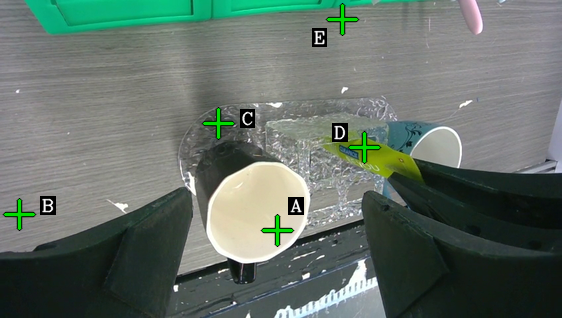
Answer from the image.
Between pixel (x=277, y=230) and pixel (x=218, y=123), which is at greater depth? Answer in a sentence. It's pixel (x=218, y=123).
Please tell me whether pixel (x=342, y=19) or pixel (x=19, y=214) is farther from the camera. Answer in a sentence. That would be pixel (x=342, y=19).
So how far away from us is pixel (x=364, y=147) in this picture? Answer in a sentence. I'd estimate 26 centimetres.
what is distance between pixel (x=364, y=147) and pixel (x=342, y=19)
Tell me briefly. Around 16 centimetres.
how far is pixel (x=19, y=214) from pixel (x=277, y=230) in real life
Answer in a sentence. They're about 23 centimetres apart.
